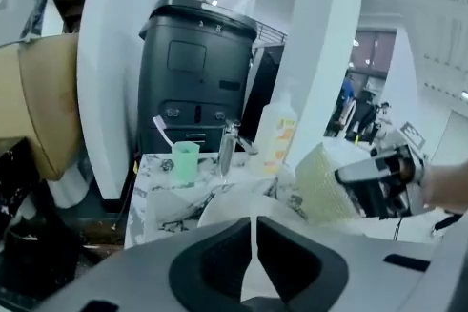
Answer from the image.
Teleop here, how wide is the green cup located at (x=185, y=152) so I can set the jaws? (Unit: mm) A rough figure will do. Tell me briefly. 59mm
Teleop here, how wide is the soap bottle located at (x=278, y=118) so I can set the jaws? (Unit: mm) A rough figure will do. Tell me briefly. 109mm
The green cup located at (x=185, y=152) to the soap bottle located at (x=278, y=118), how far? (Unit: mm) A rough figure will do. Answer in a sentence. It's about 265mm.
Which of these is bigger in the real scene: the soap bottle located at (x=278, y=118) or the green cup located at (x=185, y=152)? Tell me briefly. The soap bottle, at its longest.
How far is the chrome faucet located at (x=232, y=136) from me, looking through this camera? (Unit: mm) A rough figure will do. Tell me briefly. Looks like 370mm.
